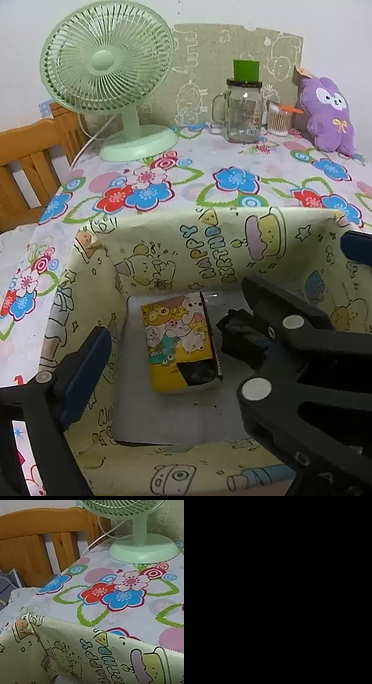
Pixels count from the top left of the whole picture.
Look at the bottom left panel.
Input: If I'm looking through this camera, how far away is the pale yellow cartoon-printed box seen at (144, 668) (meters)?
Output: Looks like 0.142 m.
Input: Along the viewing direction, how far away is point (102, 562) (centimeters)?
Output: Looks like 49.4 cm.
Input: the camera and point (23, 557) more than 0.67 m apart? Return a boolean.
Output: True
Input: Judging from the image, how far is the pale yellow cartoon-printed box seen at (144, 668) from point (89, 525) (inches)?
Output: Roughly 22.7 in.
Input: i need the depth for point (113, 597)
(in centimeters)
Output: 36.6 cm from the camera.
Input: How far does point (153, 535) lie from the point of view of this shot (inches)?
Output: Estimated at 21.6 in.
